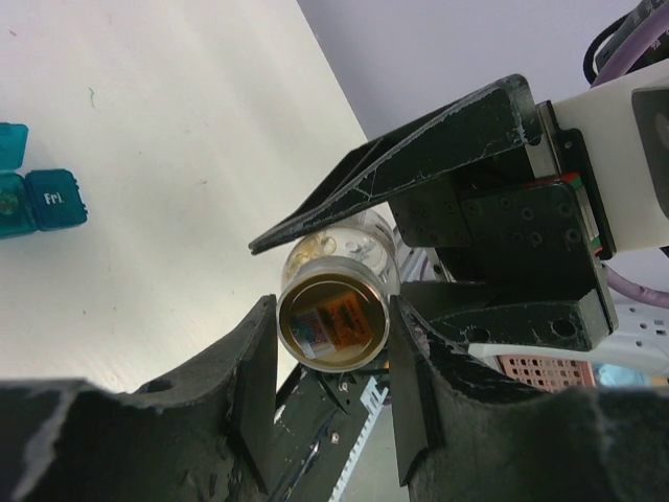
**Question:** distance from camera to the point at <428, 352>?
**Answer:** 9.1 cm from the camera.

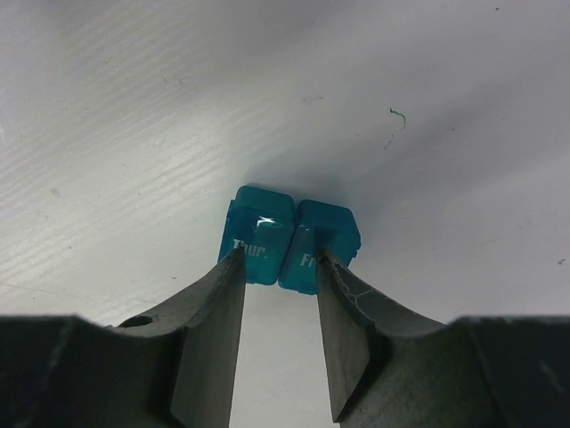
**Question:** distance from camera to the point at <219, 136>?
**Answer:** 14.9 cm from the camera.

